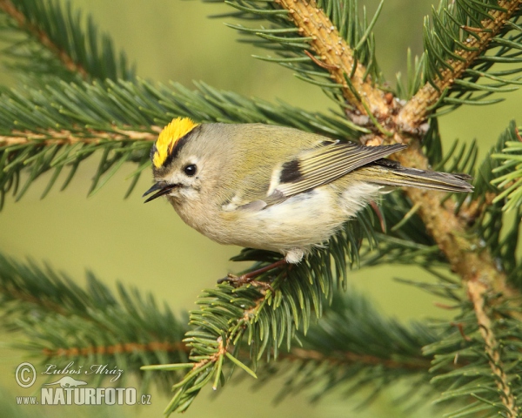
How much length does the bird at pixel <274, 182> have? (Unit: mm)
85 mm.

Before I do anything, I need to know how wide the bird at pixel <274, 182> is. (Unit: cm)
3.3 cm.

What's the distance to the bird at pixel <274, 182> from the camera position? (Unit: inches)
9.1 in.

